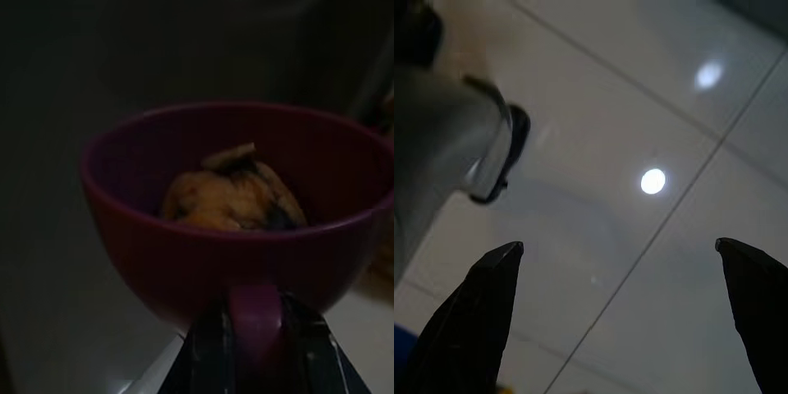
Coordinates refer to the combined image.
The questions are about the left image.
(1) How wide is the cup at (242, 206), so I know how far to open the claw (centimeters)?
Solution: 7.9 cm
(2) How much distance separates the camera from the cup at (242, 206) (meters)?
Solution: 0.135 m
